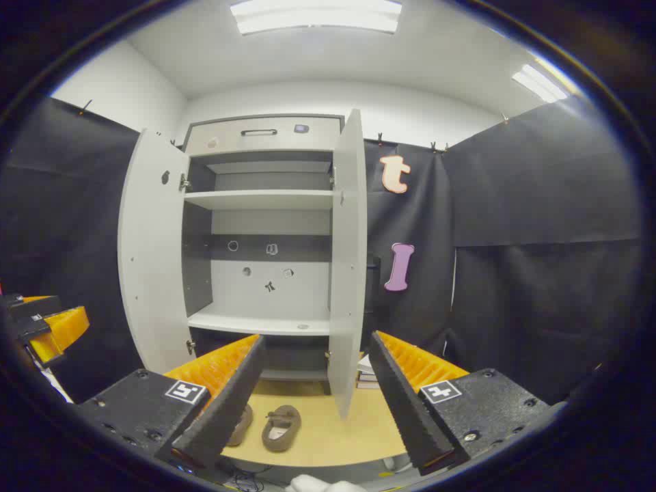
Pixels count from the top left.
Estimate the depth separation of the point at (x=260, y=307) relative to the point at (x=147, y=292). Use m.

0.470 metres.

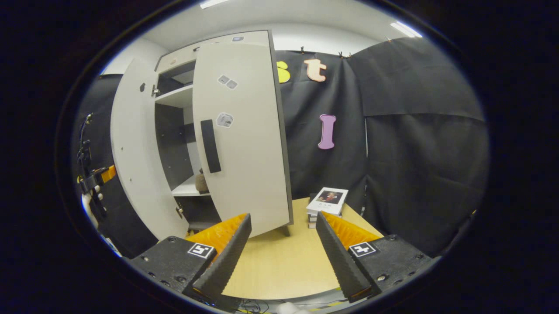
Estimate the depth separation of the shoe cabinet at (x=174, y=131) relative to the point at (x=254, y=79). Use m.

0.160 metres.

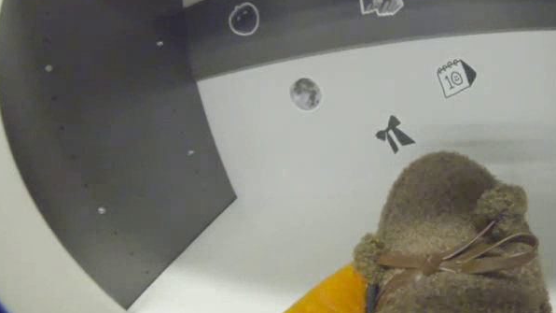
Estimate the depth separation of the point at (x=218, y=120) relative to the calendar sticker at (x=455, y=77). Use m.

0.151 metres.

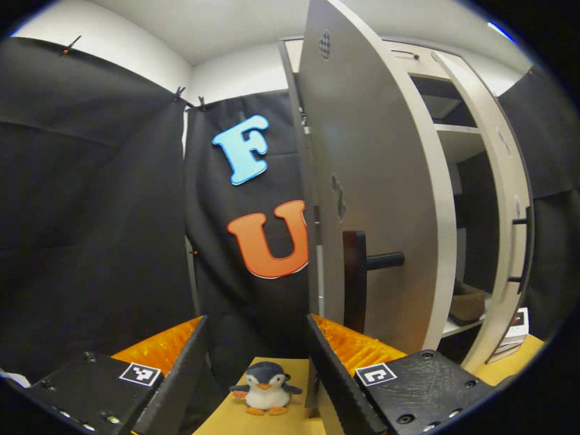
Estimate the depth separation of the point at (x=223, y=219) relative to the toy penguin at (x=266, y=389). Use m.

0.511 metres.

